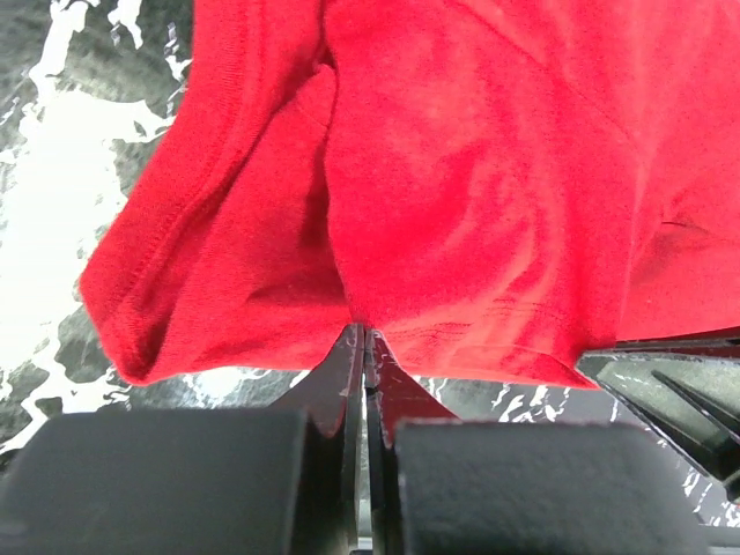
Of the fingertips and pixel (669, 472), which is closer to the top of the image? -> The fingertips
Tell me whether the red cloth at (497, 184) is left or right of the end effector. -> Right
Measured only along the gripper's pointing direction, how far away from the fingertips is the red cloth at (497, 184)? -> 3.5 inches
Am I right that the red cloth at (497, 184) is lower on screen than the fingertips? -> No
